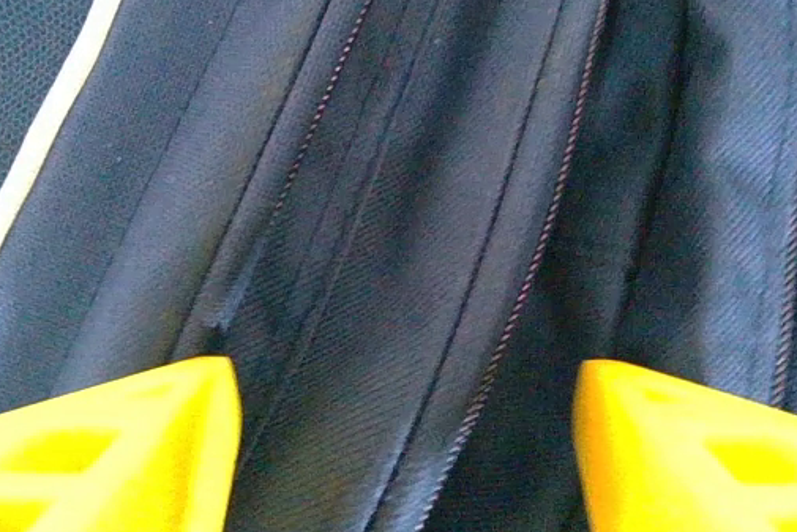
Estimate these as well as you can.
Operator: In this image, which way should the gripper move vertically to get closer to the zipper teeth near 362,13? Answer up or down.
Robot: Up.
Operator: Is the bag near 428,116 outside the sphere of radius 2 centimetres centered on the gripper fingertips?
Robot: Yes.
